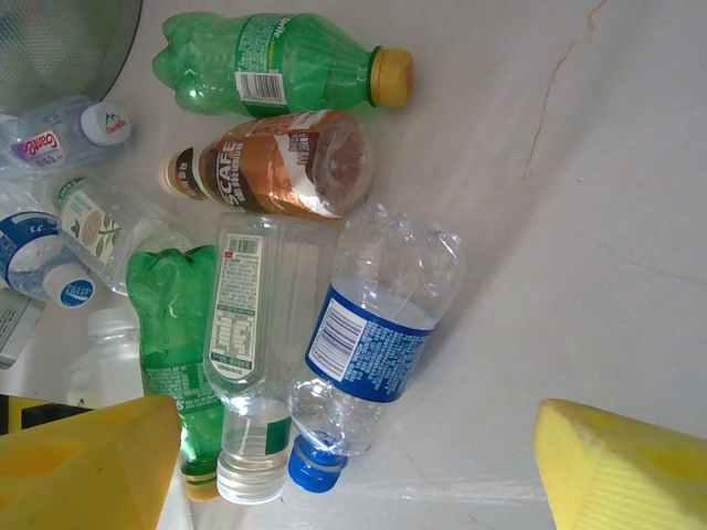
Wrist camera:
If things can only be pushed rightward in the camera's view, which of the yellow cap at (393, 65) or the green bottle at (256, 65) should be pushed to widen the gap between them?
the yellow cap
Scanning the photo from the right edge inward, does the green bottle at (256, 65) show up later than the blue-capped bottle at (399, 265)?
yes
